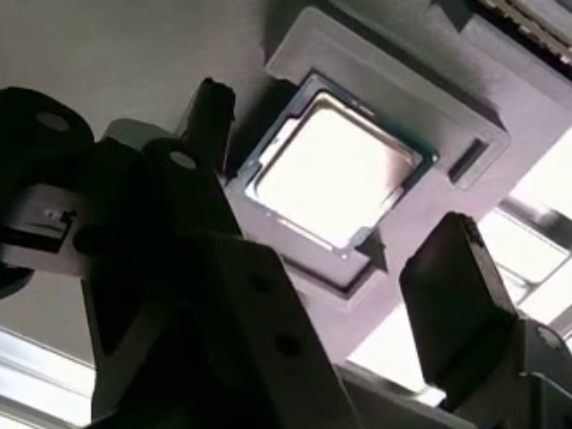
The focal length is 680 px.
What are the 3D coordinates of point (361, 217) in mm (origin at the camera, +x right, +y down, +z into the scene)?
(19, 1, 169)

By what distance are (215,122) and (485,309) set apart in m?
0.062

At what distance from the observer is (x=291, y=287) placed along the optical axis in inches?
3.61

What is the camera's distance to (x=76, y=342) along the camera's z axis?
21.2 cm

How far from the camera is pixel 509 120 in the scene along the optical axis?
0.553ft

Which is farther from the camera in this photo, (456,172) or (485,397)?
(456,172)

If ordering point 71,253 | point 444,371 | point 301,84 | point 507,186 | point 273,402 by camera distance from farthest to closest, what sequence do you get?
point 507,186 > point 301,84 > point 444,371 > point 71,253 > point 273,402

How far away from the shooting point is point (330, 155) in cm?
15.9

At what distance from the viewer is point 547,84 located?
5.47 inches

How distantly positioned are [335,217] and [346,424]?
0.322 feet

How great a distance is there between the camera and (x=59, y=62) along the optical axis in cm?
16.0

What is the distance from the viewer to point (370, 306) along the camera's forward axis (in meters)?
0.202

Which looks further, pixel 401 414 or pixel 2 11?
pixel 2 11

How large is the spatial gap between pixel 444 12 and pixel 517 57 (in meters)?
0.026

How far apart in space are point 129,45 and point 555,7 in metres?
0.092

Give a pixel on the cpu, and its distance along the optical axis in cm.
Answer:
(337, 169), 16.1 cm

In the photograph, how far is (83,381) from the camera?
0.231 metres

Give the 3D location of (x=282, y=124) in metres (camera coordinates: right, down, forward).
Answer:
(-0.001, -0.021, 0.157)
